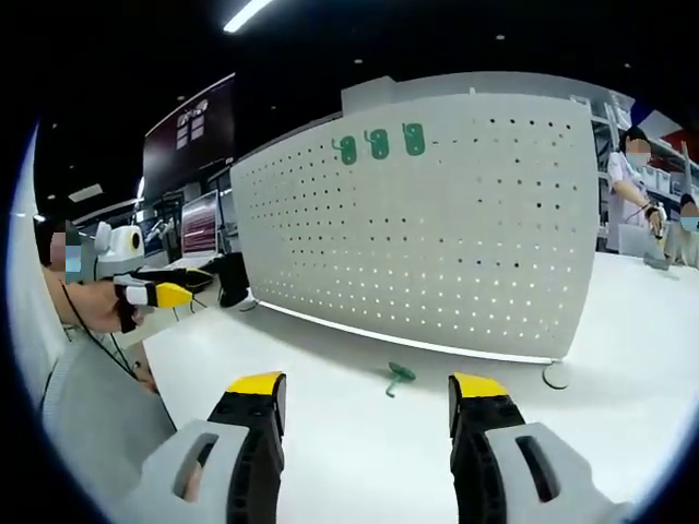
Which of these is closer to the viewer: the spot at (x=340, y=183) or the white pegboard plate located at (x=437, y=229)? The white pegboard plate located at (x=437, y=229) is the nearer one.
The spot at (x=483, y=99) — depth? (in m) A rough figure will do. 0.20 metres from the camera.
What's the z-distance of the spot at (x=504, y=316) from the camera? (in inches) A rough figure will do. It's about 11 inches away.
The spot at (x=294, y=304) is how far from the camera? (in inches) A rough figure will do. 20 inches.
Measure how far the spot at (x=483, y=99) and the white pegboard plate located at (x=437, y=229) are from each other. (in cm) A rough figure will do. Best guess: 19 centimetres.
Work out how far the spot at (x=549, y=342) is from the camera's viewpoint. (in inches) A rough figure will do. It's about 10 inches away.
